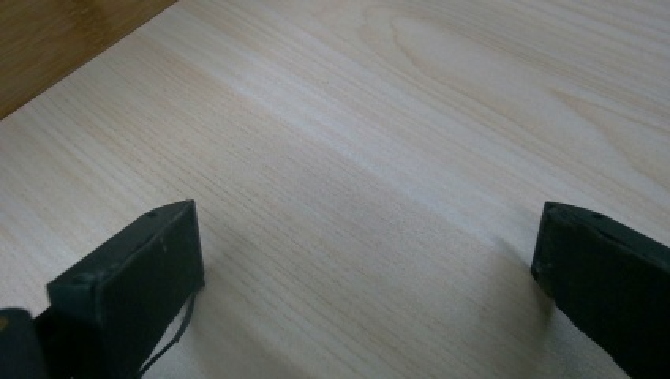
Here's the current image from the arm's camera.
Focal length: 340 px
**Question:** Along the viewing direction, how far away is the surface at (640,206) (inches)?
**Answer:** Estimated at 4.9 in.

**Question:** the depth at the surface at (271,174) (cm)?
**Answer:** 13.3 cm.

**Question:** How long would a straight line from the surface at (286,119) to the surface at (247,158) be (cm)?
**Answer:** About 2.4 cm apart.

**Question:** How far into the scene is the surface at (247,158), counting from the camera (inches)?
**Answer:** Roughly 5.4 in from the viewpoint.

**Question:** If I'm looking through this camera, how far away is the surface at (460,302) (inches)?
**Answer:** Roughly 4.3 in.

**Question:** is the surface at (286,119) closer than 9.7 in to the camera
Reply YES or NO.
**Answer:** YES

